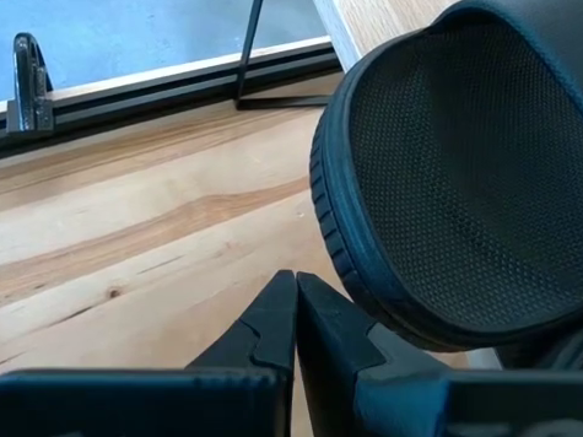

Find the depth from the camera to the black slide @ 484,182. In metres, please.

0.114 metres

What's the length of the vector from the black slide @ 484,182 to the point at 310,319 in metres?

0.067 metres

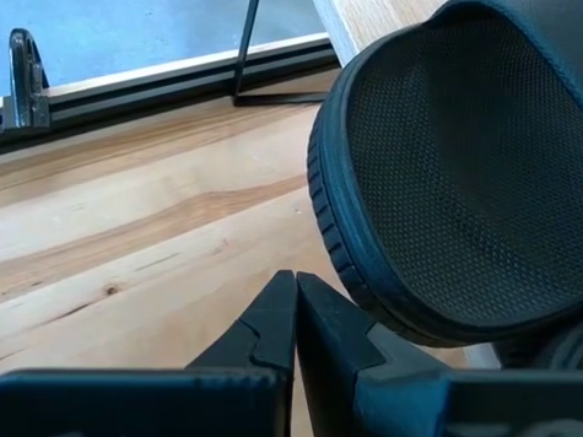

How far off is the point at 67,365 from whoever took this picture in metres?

0.203 metres

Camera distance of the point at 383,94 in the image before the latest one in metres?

0.111 metres

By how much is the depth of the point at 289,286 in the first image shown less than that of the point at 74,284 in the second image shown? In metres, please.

0.131 metres

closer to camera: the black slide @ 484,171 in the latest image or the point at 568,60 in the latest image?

The point at 568,60 in the latest image

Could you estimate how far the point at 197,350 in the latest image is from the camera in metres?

0.226 metres

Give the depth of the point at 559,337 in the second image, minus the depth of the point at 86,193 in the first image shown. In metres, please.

-0.156 metres

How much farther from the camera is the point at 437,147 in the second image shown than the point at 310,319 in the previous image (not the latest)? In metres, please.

0.030 metres

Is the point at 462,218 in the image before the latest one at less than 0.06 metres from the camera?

No

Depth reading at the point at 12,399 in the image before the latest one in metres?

0.032 metres

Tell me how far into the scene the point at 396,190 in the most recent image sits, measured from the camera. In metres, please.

0.101 metres

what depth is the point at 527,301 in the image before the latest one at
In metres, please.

0.101 metres

